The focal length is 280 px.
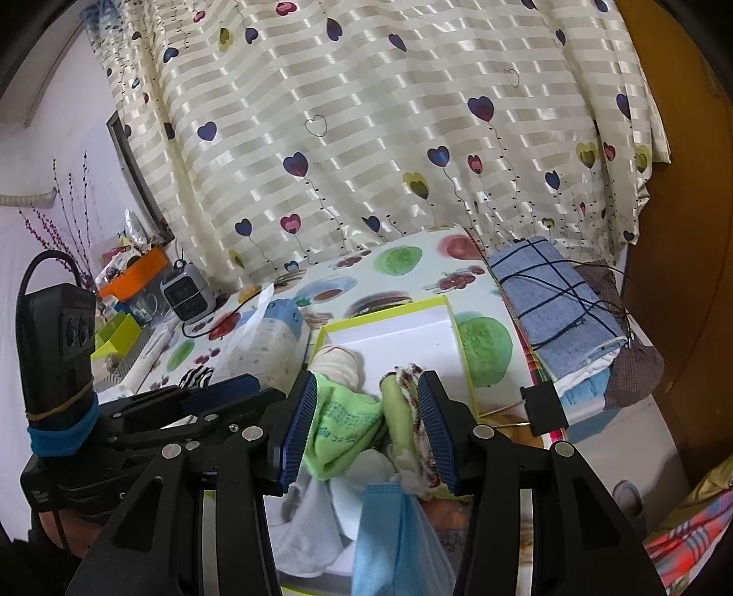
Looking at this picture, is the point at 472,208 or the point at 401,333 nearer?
the point at 401,333

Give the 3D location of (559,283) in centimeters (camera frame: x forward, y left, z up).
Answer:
(50.4, -42.2, 5.2)

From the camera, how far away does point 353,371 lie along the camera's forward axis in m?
0.27

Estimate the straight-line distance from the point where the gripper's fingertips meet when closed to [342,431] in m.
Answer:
0.07

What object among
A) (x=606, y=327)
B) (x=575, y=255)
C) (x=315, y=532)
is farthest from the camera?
(x=575, y=255)

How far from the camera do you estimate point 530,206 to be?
23.39 inches

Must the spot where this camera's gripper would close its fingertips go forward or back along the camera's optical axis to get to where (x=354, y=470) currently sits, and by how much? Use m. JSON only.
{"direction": "forward", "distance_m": 0.033}

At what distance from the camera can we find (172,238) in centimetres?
76.8

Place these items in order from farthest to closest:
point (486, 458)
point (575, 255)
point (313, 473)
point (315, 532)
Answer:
point (575, 255)
point (313, 473)
point (315, 532)
point (486, 458)

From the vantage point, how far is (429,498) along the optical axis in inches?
5.05

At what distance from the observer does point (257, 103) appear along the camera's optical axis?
1.626 ft

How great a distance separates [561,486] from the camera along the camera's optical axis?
0.05 metres

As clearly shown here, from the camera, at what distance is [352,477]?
0.519 ft

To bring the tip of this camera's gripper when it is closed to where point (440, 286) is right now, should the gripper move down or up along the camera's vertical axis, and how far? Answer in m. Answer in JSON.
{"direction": "up", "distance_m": 0.064}

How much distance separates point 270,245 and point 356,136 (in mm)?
338

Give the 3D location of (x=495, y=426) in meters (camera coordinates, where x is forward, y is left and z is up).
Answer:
(0.196, -0.105, -0.096)

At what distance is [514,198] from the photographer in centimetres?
59.2

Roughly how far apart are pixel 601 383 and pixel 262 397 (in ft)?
2.07

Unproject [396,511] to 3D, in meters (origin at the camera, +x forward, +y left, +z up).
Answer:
(0.122, -0.017, -0.110)

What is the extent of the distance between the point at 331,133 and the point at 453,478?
0.63 metres

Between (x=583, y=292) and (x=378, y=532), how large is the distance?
23.39 inches

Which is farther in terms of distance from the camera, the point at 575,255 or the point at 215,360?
the point at 575,255

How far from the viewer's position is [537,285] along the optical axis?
1.721 feet

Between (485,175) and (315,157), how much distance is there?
39.9cm

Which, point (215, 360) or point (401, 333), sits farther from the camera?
point (215, 360)

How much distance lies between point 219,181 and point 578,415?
3.234 ft

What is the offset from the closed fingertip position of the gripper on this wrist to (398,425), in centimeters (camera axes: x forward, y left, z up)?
(3.8, -2.1, -3.8)
